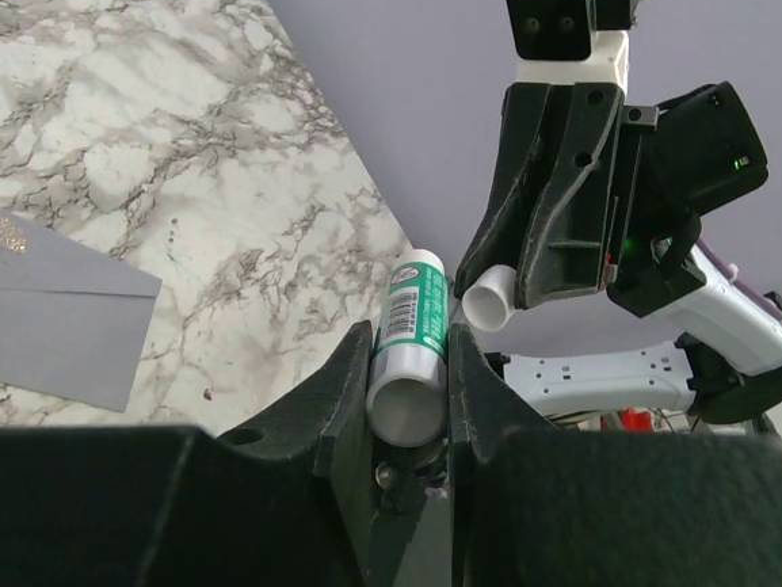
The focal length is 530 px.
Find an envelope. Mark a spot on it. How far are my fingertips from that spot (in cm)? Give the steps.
Where the fingertips would meet: pixel (414, 335), depth ≈ 14.9 cm
Envelope: pixel (76, 308), depth ≈ 37.0 cm
Forward = object depth - fingertip depth = 37.0 - 14.9 = 22.1 cm
Right of the fingertips ≈ -24.8 cm
Down from the fingertips ≈ 0.9 cm
Straight-line distance = √(forward² + right² + down²) = √(22.1² + (-24.8)² + 0.9²) = 33.2 cm
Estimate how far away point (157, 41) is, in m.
0.53
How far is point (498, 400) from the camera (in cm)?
9.1
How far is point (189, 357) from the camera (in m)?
0.44
